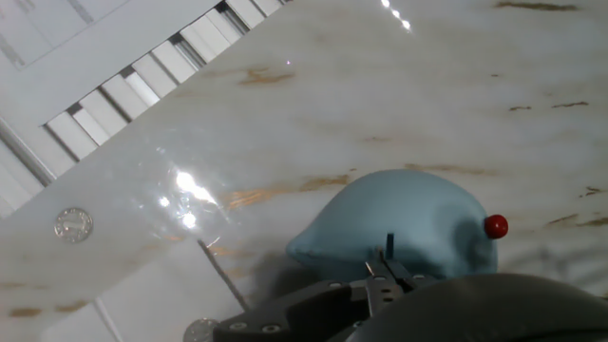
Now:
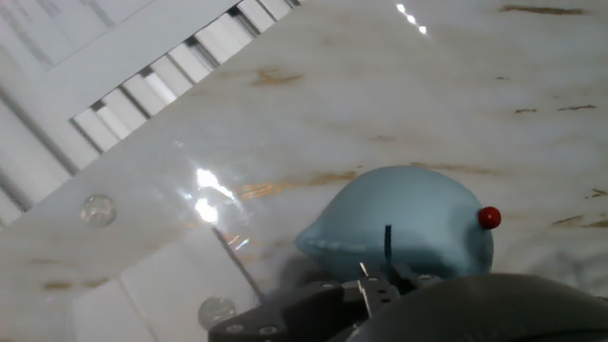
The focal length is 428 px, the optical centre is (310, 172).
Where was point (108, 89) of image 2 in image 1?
[86, 91]
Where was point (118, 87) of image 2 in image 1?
[96, 89]
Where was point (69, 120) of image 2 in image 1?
[43, 125]
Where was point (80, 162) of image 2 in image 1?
[53, 172]
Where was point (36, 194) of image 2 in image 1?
[3, 208]
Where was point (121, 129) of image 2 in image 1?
[99, 135]
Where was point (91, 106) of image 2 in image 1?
[67, 110]
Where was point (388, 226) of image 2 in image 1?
[390, 235]
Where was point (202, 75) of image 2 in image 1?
[188, 75]
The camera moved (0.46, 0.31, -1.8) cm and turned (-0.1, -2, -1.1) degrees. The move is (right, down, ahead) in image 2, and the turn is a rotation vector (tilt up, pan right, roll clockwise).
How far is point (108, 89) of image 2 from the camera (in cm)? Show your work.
Match in image 1: (86, 91)
Lens distortion: small
Without the rotation = (86, 91) rotated by (0.1, 2, 1.1) degrees = (106, 88)
Shift in x = 106 − 108 = -2 px, too small to triangulate
Estimated depth ≈ 34.3 cm
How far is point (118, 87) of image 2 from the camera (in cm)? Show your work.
Match in image 1: (96, 89)
Lens distortion: small
Without the rotation = (96, 89) rotated by (0.1, 2, 1.1) degrees = (116, 86)
Shift in x = 116 − 118 = -2 px, too small to triangulate
Estimated depth ≈ 34.4 cm
